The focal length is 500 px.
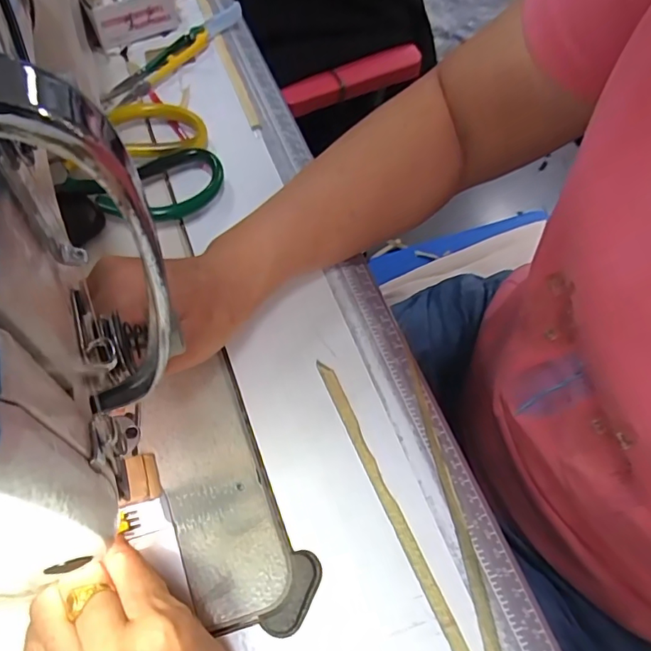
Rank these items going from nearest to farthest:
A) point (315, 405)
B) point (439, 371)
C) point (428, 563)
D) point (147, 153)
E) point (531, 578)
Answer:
point (428, 563), point (315, 405), point (147, 153), point (531, 578), point (439, 371)

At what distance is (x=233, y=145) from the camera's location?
388 millimetres

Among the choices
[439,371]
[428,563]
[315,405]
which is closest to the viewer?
[428,563]

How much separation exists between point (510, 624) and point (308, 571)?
101 mm

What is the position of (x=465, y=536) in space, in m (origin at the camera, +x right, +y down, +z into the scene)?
(0.071, 0.111, 0.267)

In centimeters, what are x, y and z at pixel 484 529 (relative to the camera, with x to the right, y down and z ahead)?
(8.3, 11.1, 27.9)

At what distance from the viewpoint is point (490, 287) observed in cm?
54.0

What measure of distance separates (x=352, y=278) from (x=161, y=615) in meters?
0.235

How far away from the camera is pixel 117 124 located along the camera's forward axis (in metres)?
0.373

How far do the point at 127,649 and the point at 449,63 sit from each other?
1.182 feet

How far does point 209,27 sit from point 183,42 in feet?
0.085

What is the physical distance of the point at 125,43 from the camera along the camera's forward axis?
1.393 feet

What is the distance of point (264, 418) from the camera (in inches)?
11.27

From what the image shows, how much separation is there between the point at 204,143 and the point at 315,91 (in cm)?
54.7

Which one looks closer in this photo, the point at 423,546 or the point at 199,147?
the point at 423,546

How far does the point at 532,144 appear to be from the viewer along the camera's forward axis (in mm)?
348

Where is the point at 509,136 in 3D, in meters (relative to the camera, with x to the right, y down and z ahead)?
(0.104, -0.109, 0.338)

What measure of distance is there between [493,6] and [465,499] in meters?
1.763

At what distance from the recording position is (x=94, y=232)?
1.091ft

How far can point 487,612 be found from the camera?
24.9 cm

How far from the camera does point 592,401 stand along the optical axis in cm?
32.0

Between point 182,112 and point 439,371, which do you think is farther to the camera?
point 439,371

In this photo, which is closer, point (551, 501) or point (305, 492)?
point (305, 492)
